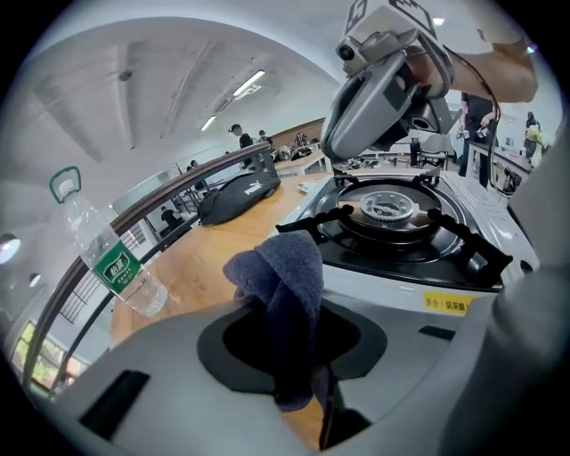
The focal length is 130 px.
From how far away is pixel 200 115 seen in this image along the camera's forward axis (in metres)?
3.423

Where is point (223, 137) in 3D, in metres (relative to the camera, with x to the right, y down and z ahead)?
(-2.385, -3.421, 4.298)

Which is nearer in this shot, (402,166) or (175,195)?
(175,195)

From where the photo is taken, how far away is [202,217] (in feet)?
1.604

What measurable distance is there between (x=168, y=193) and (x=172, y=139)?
5.272 m

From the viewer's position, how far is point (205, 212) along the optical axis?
0.470 metres

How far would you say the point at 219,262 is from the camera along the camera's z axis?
287mm

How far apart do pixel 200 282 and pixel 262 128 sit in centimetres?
515.8

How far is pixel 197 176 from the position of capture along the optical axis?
615 millimetres

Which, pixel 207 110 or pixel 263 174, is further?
pixel 207 110

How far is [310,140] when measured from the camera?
11.853ft

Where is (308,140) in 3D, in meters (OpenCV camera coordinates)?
(0.677, -2.585, 3.558)

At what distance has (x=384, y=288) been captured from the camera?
75mm

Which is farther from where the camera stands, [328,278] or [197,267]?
[197,267]

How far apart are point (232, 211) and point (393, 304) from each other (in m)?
0.474

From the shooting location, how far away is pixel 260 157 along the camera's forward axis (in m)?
1.030

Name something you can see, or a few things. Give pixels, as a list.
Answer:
- cloth (285, 276)
